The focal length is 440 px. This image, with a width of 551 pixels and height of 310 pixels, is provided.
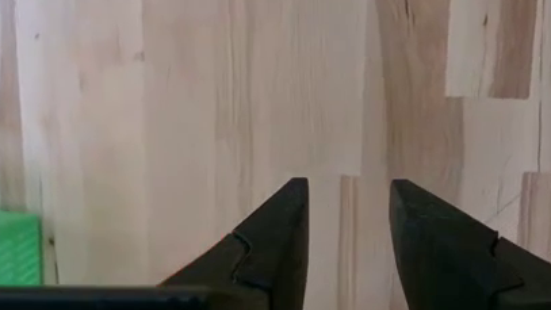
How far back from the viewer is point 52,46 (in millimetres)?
287

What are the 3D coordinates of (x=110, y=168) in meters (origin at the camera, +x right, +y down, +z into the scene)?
(-0.106, 0.008, 0.292)

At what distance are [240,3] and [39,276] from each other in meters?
0.229

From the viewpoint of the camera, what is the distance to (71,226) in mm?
307

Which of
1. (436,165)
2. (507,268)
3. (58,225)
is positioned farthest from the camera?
(58,225)

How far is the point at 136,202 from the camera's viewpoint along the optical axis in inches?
11.49

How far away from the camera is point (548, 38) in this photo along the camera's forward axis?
21.7 cm

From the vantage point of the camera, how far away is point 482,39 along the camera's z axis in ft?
0.738

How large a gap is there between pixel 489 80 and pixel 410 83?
42mm

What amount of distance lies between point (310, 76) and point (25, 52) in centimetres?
18.8

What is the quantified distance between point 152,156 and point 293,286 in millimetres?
219

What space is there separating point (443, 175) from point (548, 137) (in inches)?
2.35

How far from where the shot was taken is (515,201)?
0.773 feet

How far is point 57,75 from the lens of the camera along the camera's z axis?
289 millimetres

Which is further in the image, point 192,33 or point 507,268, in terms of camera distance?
point 192,33

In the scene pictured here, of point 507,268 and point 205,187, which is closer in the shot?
point 507,268

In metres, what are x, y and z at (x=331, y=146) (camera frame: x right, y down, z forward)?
(0.033, -0.005, 0.255)

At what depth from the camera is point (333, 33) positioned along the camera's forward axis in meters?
0.243

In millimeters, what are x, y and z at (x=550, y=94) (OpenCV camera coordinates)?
(147, -33, 221)

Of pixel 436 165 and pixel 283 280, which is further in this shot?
pixel 436 165

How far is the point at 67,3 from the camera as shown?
10.98 inches

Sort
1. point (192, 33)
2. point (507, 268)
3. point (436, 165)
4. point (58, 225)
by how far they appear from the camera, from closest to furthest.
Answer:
point (507, 268) < point (436, 165) < point (192, 33) < point (58, 225)

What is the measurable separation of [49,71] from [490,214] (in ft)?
0.936
